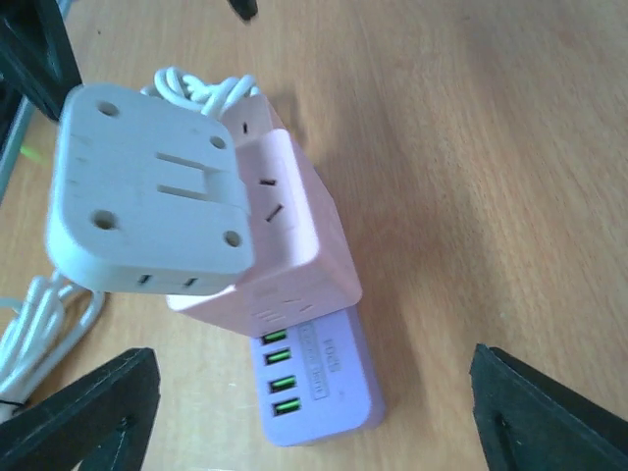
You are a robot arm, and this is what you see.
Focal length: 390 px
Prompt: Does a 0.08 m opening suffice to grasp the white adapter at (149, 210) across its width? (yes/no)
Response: yes

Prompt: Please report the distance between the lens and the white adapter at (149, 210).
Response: about 105 mm

